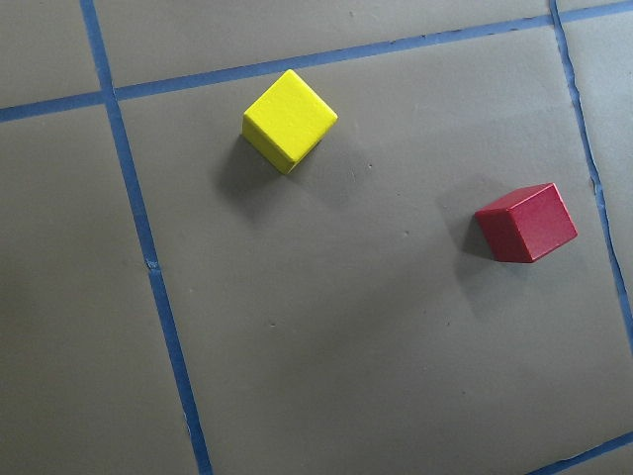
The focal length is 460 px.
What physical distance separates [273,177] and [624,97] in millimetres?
344

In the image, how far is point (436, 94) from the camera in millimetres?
399

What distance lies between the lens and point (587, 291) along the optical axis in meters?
0.420

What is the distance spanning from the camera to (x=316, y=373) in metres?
0.372

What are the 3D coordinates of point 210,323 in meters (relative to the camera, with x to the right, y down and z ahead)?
(-0.083, 0.064, 0.357)

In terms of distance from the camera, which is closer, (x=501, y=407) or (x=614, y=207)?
(x=501, y=407)

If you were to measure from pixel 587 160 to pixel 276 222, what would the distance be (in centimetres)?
29.4

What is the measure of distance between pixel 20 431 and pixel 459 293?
0.356 metres

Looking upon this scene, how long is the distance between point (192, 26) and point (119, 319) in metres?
0.234

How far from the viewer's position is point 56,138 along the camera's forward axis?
34.2cm

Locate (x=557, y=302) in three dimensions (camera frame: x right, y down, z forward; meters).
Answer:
(0.216, 0.056, 0.414)

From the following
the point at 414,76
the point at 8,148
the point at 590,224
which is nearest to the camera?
the point at 8,148

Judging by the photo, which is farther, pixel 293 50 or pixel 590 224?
pixel 590 224

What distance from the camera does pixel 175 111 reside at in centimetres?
35.8

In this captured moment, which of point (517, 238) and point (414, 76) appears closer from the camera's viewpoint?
point (517, 238)

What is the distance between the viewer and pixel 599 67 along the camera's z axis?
43.0cm

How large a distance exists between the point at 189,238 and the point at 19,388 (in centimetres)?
16.1

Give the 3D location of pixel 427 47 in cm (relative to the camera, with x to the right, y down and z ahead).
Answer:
(9.6, -16.7, 39.9)

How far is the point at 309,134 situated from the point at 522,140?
0.686 ft

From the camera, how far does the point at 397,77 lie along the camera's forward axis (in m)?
0.393

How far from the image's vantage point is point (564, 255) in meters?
0.417

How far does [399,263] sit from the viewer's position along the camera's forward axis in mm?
388

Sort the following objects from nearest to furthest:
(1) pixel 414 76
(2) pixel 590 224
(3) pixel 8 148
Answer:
(3) pixel 8 148 → (1) pixel 414 76 → (2) pixel 590 224
